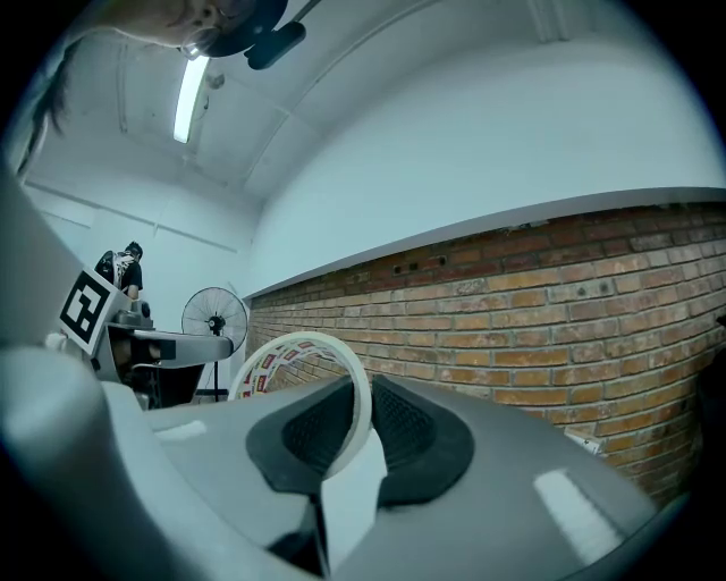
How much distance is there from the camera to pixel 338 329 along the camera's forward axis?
933mm

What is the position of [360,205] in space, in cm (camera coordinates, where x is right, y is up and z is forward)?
(-0.8, 42.4, 82.0)

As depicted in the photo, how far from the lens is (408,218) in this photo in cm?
60.9

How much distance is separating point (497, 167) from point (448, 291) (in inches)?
18.56

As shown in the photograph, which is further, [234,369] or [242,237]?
[242,237]

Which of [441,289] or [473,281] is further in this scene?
[441,289]

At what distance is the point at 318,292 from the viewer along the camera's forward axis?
1146 mm

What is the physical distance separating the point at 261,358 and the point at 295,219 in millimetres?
1495

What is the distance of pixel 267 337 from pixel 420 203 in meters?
1.789

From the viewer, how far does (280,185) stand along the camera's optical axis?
2.215 m

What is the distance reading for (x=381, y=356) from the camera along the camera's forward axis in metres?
0.715

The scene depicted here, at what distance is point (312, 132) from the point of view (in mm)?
1549

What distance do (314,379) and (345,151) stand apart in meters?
1.637

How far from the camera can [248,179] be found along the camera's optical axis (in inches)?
85.98

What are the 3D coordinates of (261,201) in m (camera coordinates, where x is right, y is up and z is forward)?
(-1.819, 1.597, 2.653)

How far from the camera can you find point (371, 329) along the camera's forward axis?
0.786 meters

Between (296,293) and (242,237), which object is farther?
(242,237)

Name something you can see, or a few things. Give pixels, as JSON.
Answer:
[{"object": "brick wall", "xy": [545, 295]}]
